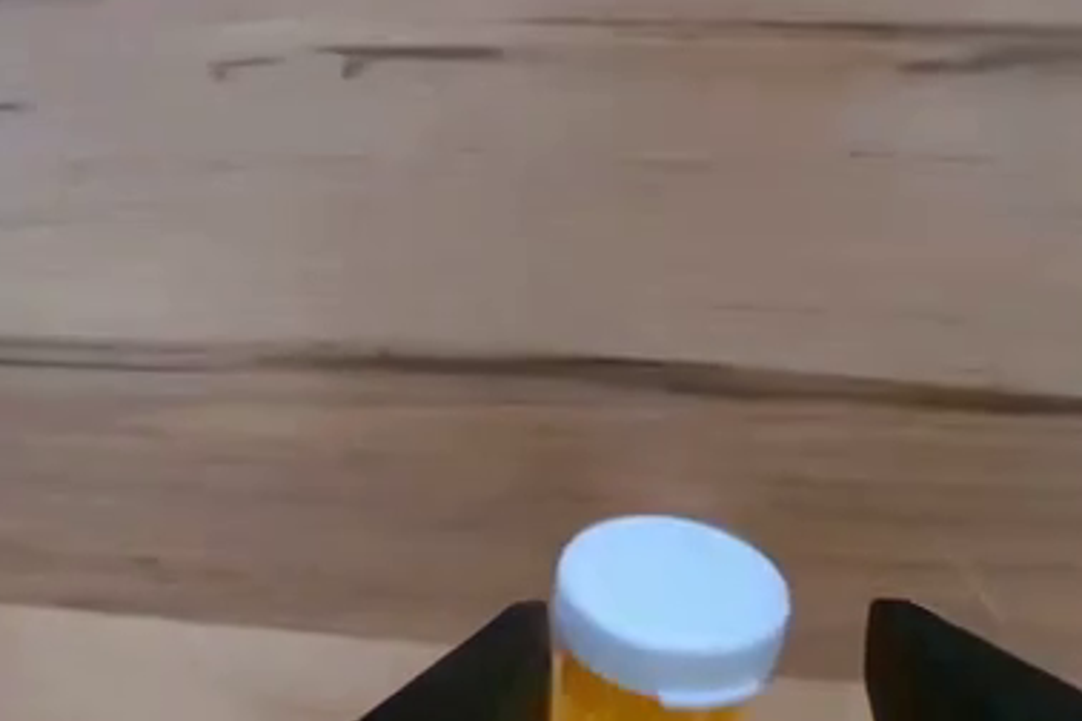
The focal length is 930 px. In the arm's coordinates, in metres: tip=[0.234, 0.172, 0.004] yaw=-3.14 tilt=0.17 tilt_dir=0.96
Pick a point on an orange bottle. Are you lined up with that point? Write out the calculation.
Orange bottle: at (671, 596)
Spot straight below the gripper: (728, 564)
Offset right in the image ≈ -0.006 m
Offset up in the image ≈ 0.005 m (measured in the arm's xy plane; from this camera angle, the point appears below the landing spot)
Image right, in the arm's axes = (cos(yaw), sin(yaw)) = (cos(-3.14), sin(-3.14)) = (-1.000, -0.002)
Image up, in the arm's axes = (-sin(yaw), cos(yaw)) = (0.002, -1.000)
Move = offset right * image right + offset up * image up = -0.006 * (-1.000, -0.002) + 0.005 * (0.002, -1.000) = (0.006, -0.005) m
New position = tip + move = (0.234, 0.172) + (0.006, -0.005) = (0.240, 0.167) m
Distance to move = sqrt(0.006^2 + (-0.005)^2) = 0.008 m
Lined up (within 0.02 m)? 0.008 < 0.02, so yes
